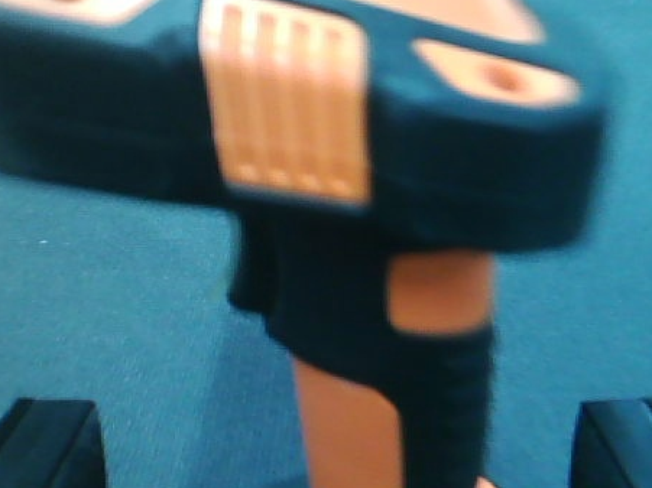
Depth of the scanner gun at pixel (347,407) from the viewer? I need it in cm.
About 10.4 centimetres
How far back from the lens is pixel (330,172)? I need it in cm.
About 7.3 centimetres
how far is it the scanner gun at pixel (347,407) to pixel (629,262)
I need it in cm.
About 23.1 centimetres
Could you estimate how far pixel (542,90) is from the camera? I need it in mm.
About 71 millimetres
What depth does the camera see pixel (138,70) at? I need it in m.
About 0.064 metres
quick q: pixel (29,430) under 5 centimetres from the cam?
No
